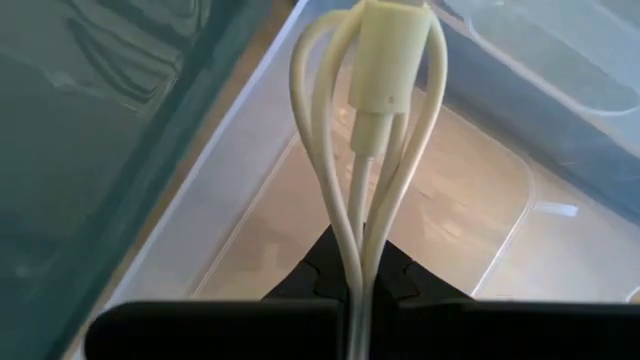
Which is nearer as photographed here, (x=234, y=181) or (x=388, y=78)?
(x=388, y=78)

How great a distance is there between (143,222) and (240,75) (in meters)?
0.084

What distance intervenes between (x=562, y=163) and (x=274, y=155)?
5.64 inches

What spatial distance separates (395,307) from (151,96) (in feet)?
0.473

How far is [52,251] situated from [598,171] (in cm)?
26.8

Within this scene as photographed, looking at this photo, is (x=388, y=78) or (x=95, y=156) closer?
(x=388, y=78)

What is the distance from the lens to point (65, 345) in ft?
0.499

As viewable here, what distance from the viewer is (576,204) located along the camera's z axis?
0.163 meters

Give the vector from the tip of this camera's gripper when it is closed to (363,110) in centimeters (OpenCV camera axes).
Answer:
(-0.1, -3.3, -3.8)

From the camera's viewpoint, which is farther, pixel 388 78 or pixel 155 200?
pixel 155 200

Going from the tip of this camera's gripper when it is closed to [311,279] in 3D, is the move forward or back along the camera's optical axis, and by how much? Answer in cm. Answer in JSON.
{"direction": "back", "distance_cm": 4.3}

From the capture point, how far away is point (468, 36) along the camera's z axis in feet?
0.522

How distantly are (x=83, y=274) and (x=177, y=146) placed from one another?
2.95 inches

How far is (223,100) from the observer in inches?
6.08

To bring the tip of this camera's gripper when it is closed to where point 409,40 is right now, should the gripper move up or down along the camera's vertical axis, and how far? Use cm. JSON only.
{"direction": "up", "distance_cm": 4.6}

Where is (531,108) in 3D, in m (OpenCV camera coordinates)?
(0.106, -0.035, 0.160)

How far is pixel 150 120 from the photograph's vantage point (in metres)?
0.152

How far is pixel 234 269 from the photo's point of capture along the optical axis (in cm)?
15.7

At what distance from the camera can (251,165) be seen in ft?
0.511

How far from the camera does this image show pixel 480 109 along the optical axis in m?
0.158

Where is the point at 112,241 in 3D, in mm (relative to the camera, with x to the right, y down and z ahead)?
(-97, 30, 152)

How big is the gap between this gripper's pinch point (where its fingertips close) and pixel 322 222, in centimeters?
4.9

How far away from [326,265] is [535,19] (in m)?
0.172

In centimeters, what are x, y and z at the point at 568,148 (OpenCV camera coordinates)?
(12.5, -1.5, 16.1)

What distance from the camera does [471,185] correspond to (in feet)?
0.521
